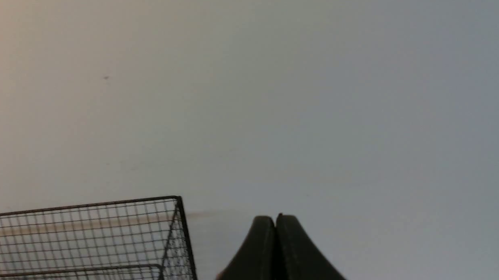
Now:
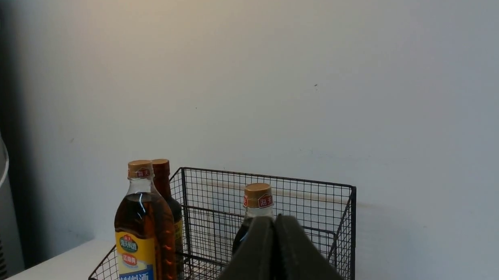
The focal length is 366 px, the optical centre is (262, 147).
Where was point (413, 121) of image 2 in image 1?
[231, 108]
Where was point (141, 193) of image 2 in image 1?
out of view
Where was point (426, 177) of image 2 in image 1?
[256, 168]
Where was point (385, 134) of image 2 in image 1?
[204, 128]
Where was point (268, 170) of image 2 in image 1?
[71, 200]
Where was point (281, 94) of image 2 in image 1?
[65, 97]
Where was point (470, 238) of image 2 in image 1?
[310, 222]
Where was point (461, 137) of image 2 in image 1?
[281, 118]
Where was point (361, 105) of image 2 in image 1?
[170, 98]
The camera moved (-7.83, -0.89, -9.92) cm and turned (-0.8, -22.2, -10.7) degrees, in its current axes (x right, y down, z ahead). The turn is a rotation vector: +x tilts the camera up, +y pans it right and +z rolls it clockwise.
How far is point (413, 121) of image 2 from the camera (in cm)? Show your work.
Same point in image 1: (231, 108)
Lens distortion: small
With the camera's turn undone = (231, 108) rotated by (0.8, 22.2, 10.7) degrees = (385, 109)
Shift in x = 385 - 413 = -28 px
Pixels from centre = 385 - 262 = 123 px
Depth = (focal length * move right - pixels from centre * move ahead) / shift = (366 * (-7.83) - 123 * (-9.92)) / (-28) = (-2865.78 - (-1220.16)) / (-28) = -1645.62 / (-28) = 58.8 cm
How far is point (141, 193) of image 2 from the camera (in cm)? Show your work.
Same point in image 1: out of view, so can't triangulate
Depth by eye ~ 52.7 cm
